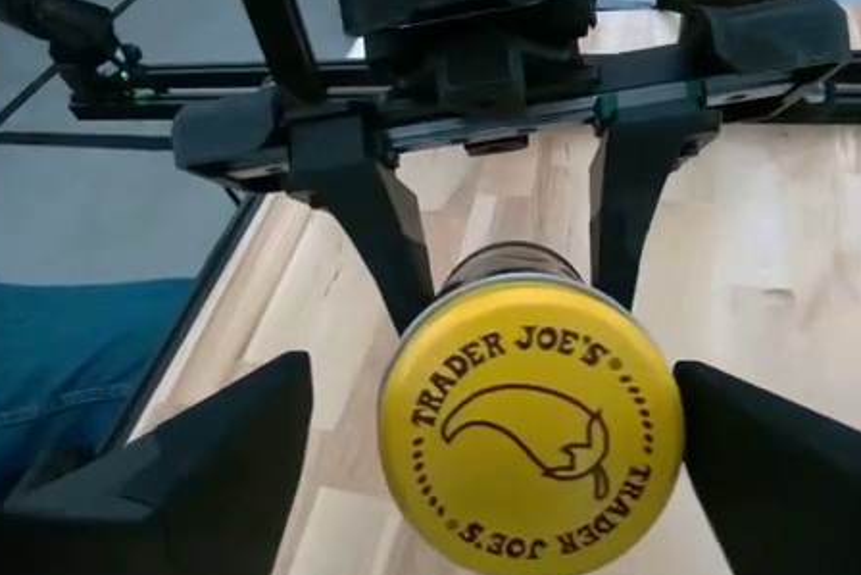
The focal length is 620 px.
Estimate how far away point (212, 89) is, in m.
0.659
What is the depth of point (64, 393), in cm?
62.1
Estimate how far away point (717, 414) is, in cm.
9.1
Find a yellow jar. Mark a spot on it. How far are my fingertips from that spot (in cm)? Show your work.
Where the fingertips would meet: pixel (497, 385), depth ~ 10.9 cm
Yellow jar: pixel (529, 429), depth ~ 9.4 cm
Forward = object depth - fingertip depth = 9.4 - 10.9 = -1.5 cm
Right of the fingertips ~ 0.3 cm
Down from the fingertips ~ 0.4 cm
Straight-line distance = sqrt(forward**2 + right**2 + down**2) = sqrt((-1.5)**2 + 0.3**2 + 0.4**2) = 1.6 cm
